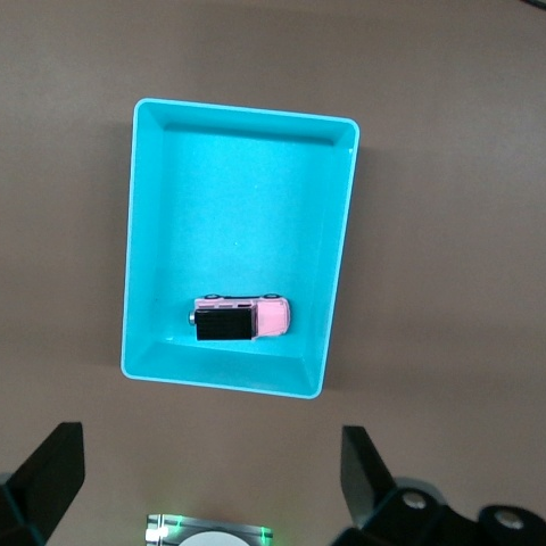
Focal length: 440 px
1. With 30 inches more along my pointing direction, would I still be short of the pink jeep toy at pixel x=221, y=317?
Nope.
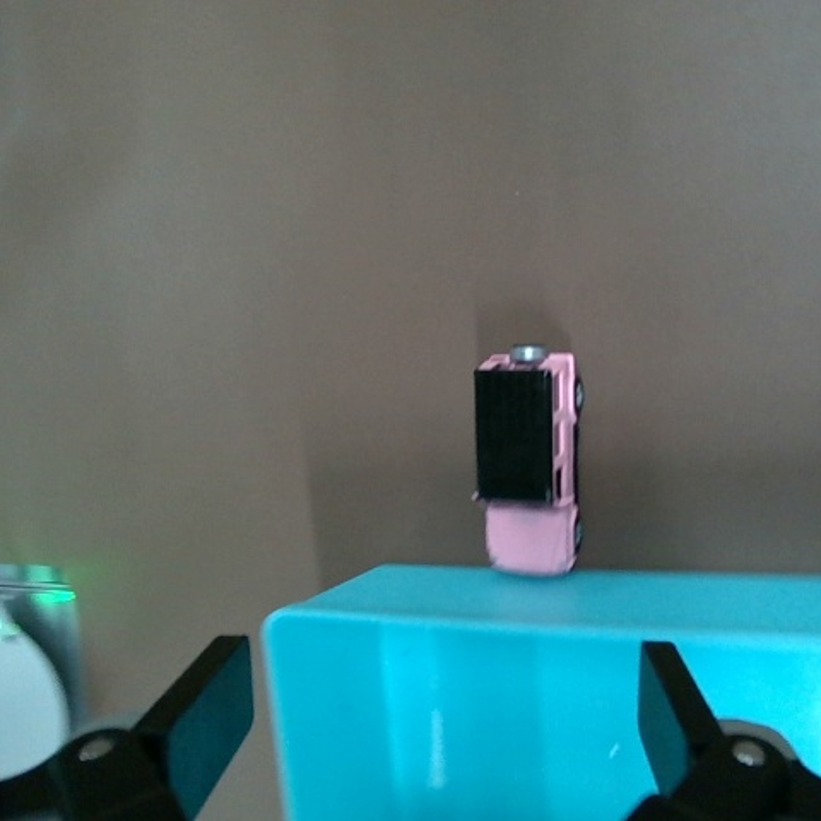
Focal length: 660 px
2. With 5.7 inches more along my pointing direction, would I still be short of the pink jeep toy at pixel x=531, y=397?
Yep.
